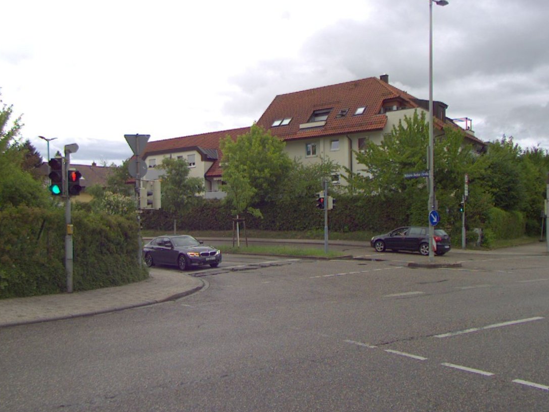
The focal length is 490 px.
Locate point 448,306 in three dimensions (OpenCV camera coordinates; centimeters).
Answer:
(312, 176, 960)

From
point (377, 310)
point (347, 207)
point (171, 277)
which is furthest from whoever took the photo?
point (347, 207)

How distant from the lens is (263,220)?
42.3m

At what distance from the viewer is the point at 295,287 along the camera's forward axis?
1220 centimetres

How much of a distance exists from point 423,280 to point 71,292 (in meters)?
9.17

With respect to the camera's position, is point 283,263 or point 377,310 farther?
point 283,263

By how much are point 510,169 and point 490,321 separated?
38.5 meters

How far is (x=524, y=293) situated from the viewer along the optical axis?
38.0 feet

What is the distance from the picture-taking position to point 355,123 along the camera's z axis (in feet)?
144

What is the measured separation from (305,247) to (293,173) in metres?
16.6

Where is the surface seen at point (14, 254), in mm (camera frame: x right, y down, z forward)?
(-5418, 978, 9653)

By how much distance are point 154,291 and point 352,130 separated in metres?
36.5

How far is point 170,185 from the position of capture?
31703 millimetres

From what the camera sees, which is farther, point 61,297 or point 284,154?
point 284,154

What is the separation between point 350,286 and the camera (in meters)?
12.5

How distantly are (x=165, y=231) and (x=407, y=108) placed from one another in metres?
23.9

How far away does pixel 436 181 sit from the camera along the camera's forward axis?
113 feet

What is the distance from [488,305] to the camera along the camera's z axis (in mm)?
9813

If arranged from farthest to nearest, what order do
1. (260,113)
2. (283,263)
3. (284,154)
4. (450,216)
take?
(260,113) → (284,154) → (450,216) → (283,263)

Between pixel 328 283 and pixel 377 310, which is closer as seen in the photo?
pixel 377 310

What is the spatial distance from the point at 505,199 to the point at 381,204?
14217 millimetres

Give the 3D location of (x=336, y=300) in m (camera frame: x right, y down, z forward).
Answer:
(1.21, 1.83, 10.33)

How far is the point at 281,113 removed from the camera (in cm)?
5126
